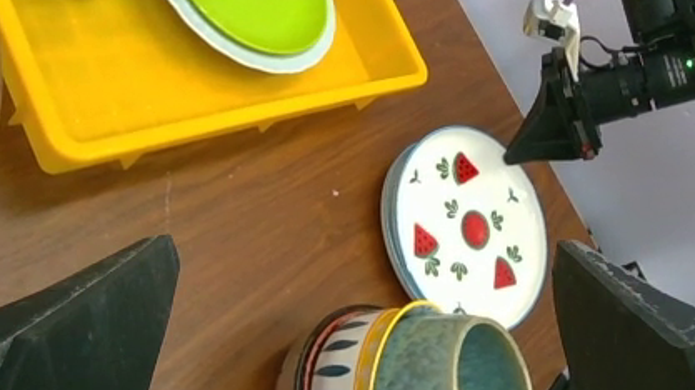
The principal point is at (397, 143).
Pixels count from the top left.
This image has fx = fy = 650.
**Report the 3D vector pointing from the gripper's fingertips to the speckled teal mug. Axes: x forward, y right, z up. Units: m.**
0.213, 0.038, -0.112

